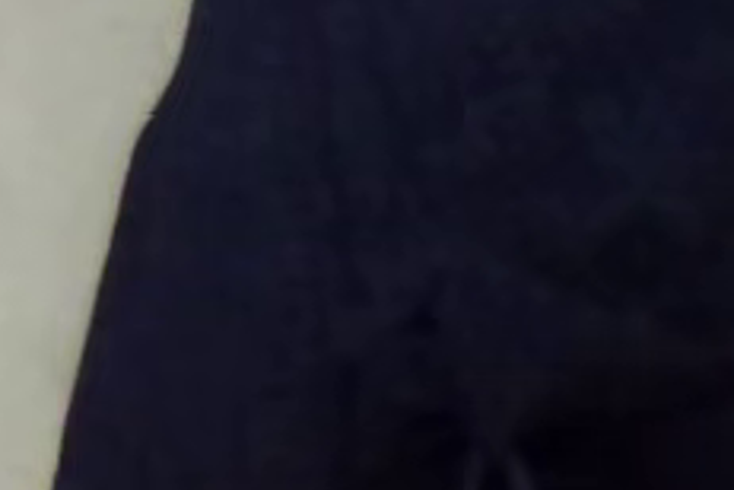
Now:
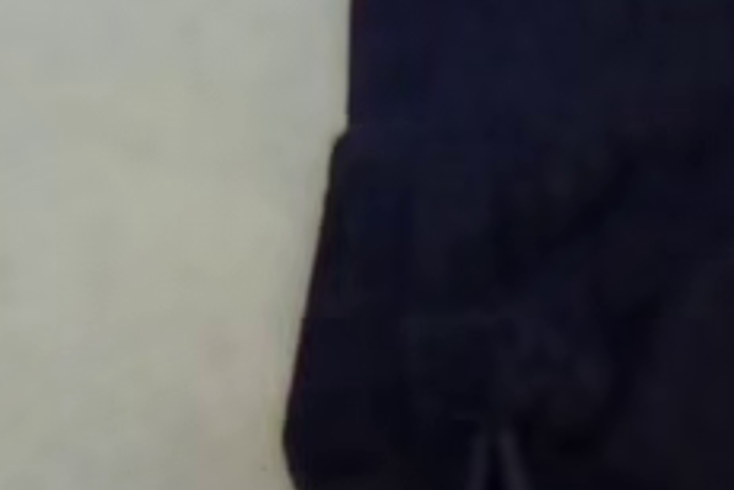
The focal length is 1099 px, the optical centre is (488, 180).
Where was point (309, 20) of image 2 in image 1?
out of view
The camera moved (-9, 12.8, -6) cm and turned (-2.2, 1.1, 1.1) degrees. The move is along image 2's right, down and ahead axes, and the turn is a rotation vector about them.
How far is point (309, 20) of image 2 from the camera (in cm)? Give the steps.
Same point in image 1: out of view, so can't triangulate
Depth by eye: about 16.4 cm
